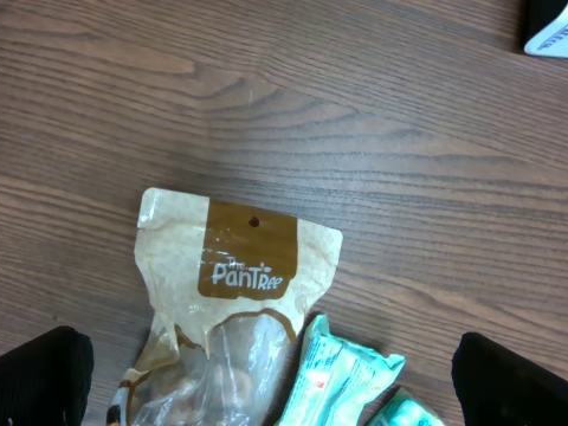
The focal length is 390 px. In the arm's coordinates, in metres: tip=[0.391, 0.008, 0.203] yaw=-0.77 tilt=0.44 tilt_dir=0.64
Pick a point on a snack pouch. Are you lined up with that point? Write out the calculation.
Snack pouch: pixel (237, 262)
Going straight down, the gripper lands at: (249, 260)
Error right in the image ≈ -0.008 m
Error up in the image ≈ -0.001 m
Image right, in the arm's axes = (cos(yaw), sin(yaw)) = (cos(-0.77), sin(-0.77)) = (0.718, -0.696)
Image up, in the arm's axes = (-sin(yaw), cos(yaw)) = (0.696, 0.718)
Move = error right * image right + error up * image up = -0.008 * (0.718, -0.696) + (-0.001) * (0.696, 0.718) = (-0.006, 0.005) m
Target = tip + move = (0.391, 0.008) + (-0.006, 0.005) = (0.385, 0.013) m
Length of the move = sqrt((-0.006)^2 + 0.005^2) = 0.008 m
Lined up (within 0.02 m)? 0.008 < 0.02, so yes
